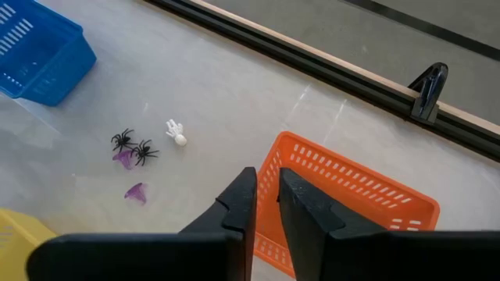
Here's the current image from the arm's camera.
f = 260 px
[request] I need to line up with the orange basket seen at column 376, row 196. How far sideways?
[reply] Right 11.9 centimetres.
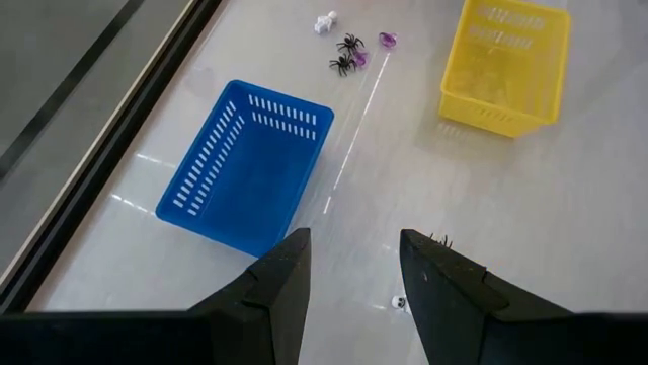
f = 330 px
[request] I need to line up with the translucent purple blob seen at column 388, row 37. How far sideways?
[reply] Right 6.7 centimetres.
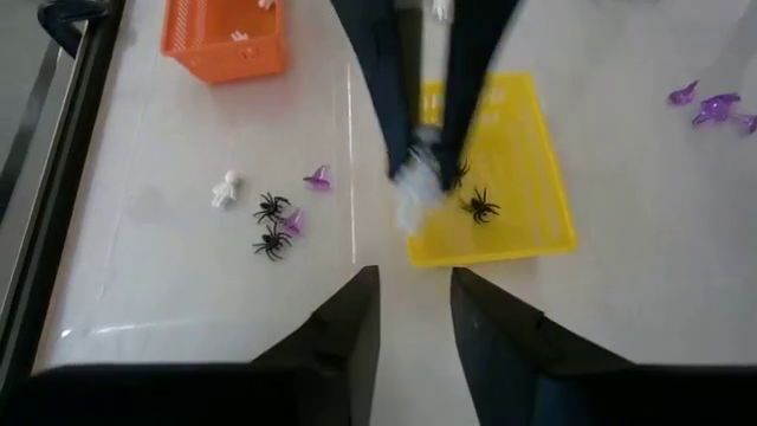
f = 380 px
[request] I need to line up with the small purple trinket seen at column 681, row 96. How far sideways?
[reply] Right 26.7 centimetres.
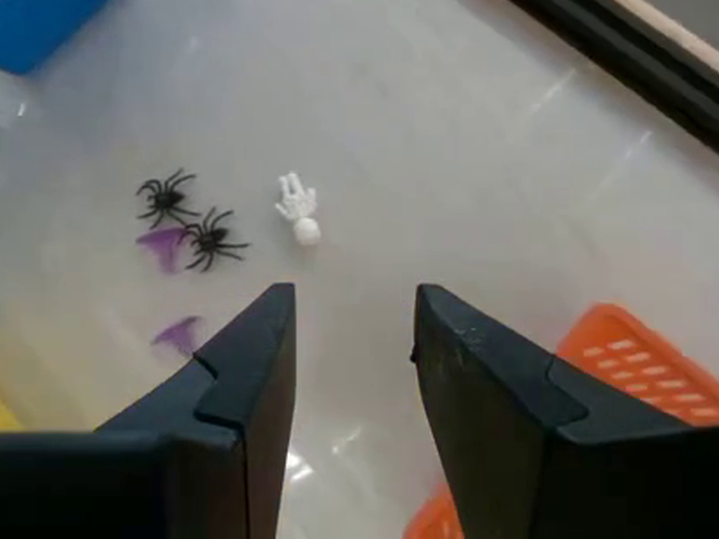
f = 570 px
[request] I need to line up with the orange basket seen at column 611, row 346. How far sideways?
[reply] Right 10.3 centimetres.
